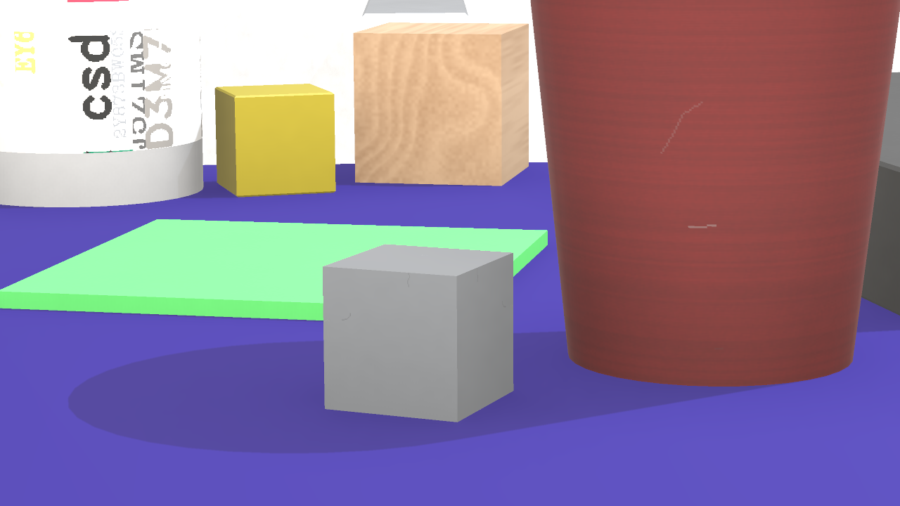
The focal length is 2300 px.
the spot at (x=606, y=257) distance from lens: 418 millimetres
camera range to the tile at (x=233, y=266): 520 millimetres
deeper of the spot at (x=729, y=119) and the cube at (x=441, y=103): the cube at (x=441, y=103)
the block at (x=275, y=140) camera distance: 653 millimetres
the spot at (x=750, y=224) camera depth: 407 millimetres
